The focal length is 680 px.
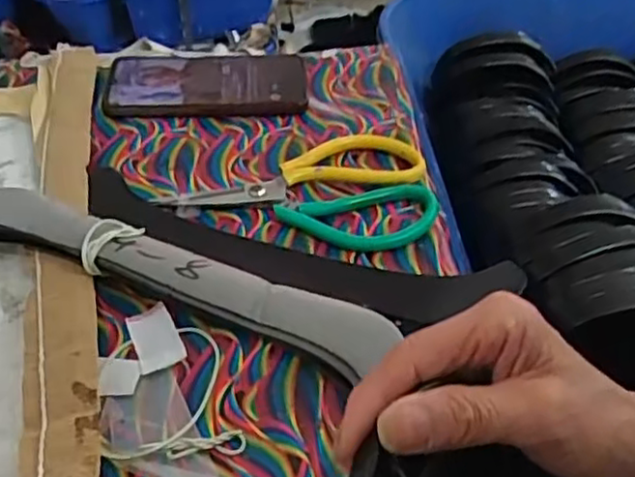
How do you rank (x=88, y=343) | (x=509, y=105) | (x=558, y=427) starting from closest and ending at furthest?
1. (x=558, y=427)
2. (x=88, y=343)
3. (x=509, y=105)

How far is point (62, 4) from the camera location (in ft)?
4.940

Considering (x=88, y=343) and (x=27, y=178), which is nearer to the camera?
(x=88, y=343)

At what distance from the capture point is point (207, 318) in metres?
0.392

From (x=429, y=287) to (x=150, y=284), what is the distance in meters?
0.167

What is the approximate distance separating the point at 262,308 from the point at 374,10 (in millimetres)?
2155

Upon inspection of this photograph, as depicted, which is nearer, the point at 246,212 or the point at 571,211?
the point at 246,212

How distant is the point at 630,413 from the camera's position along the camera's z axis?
0.852ft

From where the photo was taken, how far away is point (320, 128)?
54.0cm

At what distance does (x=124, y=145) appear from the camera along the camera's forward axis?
0.514 meters

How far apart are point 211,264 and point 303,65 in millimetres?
253

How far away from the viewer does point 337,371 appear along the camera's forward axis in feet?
1.227

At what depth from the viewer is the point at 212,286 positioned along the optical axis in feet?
1.300

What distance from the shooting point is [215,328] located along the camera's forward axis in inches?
15.47

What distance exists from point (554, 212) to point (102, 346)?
0.338m

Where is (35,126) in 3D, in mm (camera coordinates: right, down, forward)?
(-211, -84, 501)

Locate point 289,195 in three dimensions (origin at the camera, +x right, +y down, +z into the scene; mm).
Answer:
(-20, -30, 480)

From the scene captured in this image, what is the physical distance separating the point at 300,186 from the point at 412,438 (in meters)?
0.269

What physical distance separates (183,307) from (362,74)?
0.299 meters

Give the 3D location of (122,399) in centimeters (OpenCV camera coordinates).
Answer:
(-10.5, 8.6, 35.8)

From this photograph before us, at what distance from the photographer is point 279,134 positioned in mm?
534

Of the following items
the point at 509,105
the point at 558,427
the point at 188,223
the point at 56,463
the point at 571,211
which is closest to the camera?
the point at 558,427

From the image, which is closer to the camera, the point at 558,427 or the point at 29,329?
the point at 558,427
